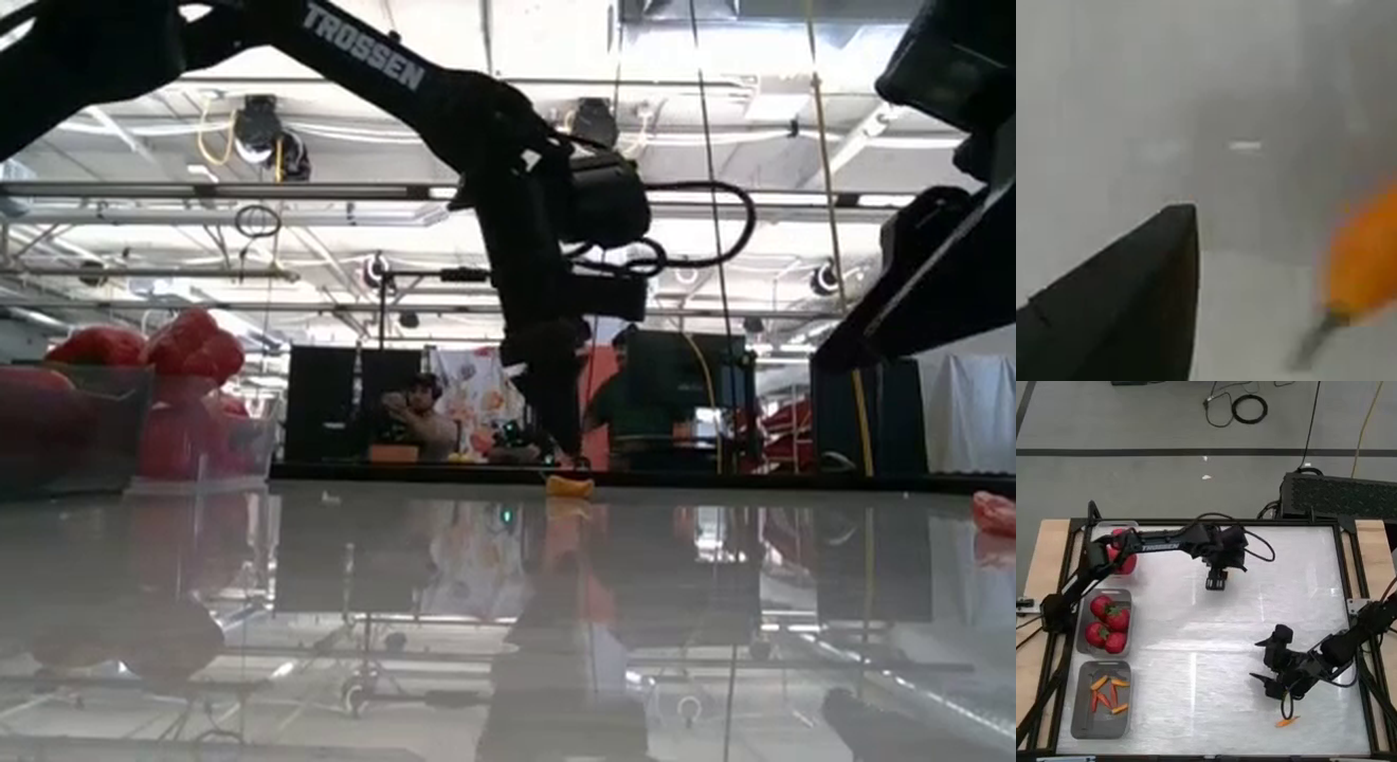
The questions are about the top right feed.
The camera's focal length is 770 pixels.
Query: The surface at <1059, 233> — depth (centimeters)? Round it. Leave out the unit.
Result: 15
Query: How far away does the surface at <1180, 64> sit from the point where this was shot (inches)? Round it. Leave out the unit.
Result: 5
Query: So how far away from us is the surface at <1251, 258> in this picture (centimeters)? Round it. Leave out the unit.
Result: 14
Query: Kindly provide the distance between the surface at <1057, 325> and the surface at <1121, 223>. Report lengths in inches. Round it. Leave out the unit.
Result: 3
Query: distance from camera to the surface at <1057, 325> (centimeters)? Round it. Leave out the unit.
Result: 7
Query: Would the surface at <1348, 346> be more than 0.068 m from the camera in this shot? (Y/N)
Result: Y
